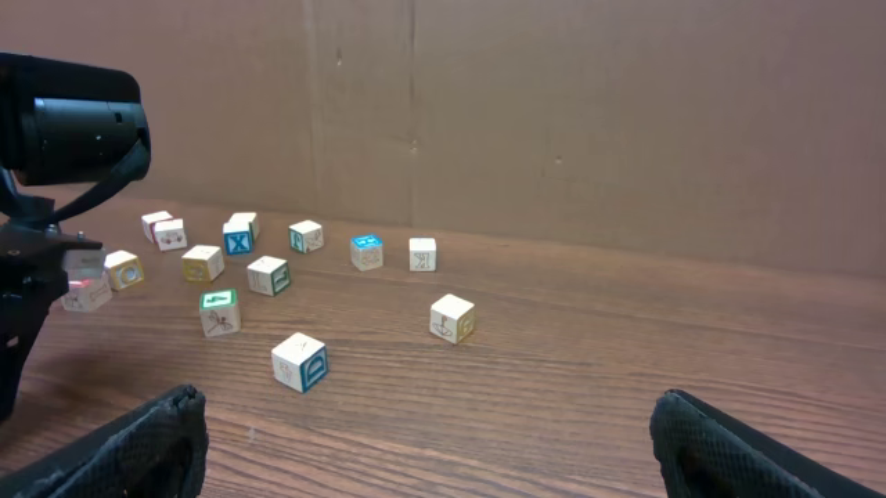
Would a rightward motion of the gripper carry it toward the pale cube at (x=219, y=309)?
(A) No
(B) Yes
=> (A)
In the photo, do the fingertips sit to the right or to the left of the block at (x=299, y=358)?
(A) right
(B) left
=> (A)
